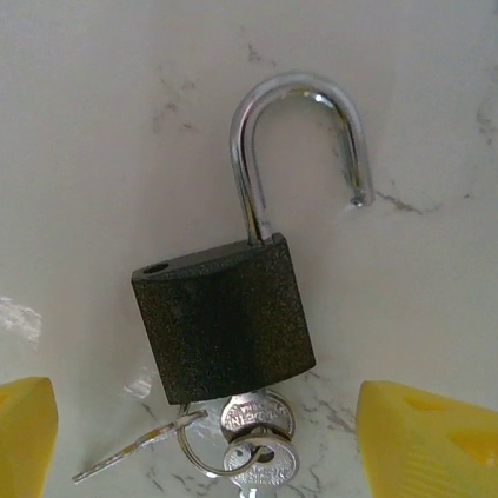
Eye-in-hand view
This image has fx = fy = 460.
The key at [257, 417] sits 0.6 in from the gripper's fingertips.
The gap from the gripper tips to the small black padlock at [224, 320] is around 0.7 in.
